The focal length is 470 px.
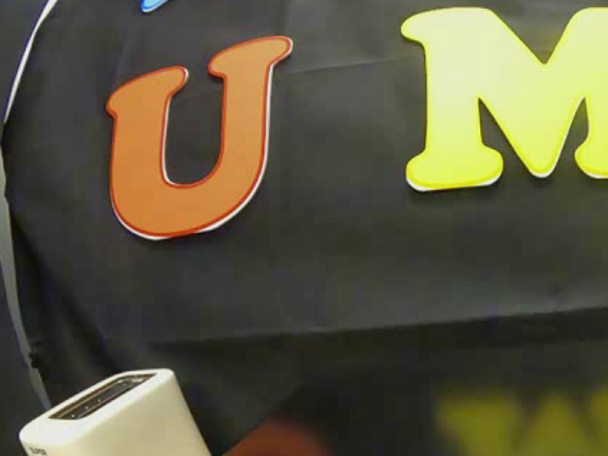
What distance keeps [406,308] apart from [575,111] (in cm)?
33.7

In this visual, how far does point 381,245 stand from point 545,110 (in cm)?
26.8

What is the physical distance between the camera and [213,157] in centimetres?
63.3

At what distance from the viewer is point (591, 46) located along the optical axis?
0.471 metres

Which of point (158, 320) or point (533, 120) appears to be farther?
point (158, 320)

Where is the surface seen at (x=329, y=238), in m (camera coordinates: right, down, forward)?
(0.031, 0.014, 0.554)

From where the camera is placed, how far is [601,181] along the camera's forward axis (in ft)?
1.458

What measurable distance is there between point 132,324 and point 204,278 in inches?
6.12

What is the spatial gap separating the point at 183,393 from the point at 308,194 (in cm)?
34.7

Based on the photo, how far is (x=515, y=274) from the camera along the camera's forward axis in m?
0.468

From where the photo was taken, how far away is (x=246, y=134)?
620 millimetres

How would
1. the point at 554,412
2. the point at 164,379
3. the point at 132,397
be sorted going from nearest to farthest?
1. the point at 554,412
2. the point at 132,397
3. the point at 164,379

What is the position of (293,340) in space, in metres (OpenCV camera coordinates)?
(-0.016, 0.150, 0.551)

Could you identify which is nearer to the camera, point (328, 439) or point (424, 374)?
point (328, 439)

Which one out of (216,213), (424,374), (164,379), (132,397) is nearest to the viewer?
(424,374)

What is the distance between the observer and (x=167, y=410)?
499 millimetres

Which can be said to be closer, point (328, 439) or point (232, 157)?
point (328, 439)

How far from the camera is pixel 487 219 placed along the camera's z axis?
48.9 centimetres

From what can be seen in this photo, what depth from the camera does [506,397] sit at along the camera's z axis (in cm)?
21.6

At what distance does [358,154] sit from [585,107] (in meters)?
0.281

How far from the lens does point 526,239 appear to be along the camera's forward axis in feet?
1.540

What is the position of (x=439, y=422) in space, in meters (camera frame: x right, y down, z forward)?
(0.064, 0.112, 0.207)

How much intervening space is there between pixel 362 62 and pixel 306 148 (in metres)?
0.147
